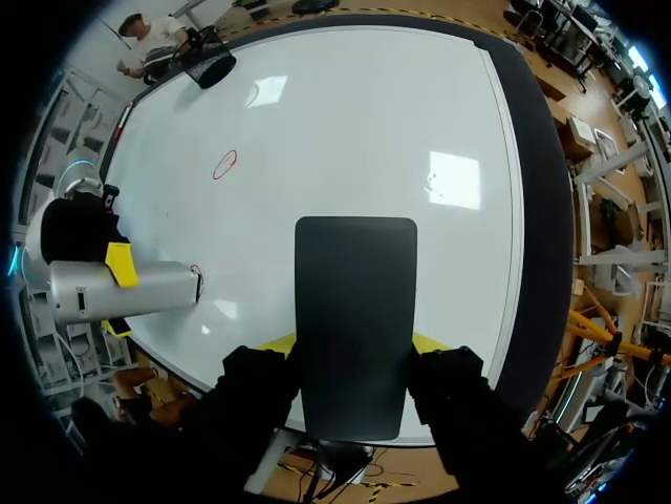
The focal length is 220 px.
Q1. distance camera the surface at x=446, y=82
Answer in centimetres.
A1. 19.6 centimetres

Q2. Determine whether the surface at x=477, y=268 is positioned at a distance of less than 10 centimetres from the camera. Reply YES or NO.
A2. NO

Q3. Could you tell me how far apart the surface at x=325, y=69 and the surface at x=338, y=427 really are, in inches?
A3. 13.9 inches

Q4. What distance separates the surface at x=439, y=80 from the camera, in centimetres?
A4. 19.7 centimetres

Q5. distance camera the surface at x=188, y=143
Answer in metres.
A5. 0.240 metres

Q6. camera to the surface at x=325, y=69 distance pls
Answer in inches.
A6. 8.5 inches

